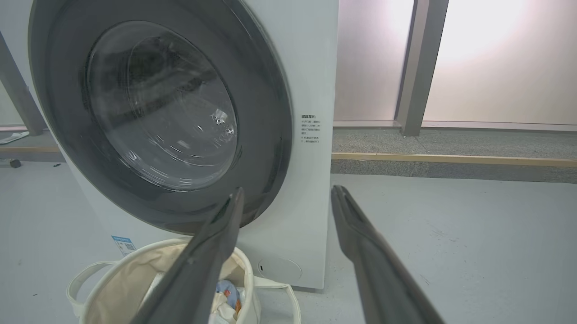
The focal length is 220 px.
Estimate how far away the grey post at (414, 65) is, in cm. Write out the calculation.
Actual size ≈ 15.0 cm
Edges: (404, 64), (434, 69)
Size in the image = √((434 - 404)² + (69 - 64)²) = 30 px
Depth = focal length · actual size / size in the image = 220 · 15.0 / 30 = 110.0 cm
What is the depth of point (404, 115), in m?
1.136
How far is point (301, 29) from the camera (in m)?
0.295
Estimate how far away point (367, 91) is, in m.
1.224
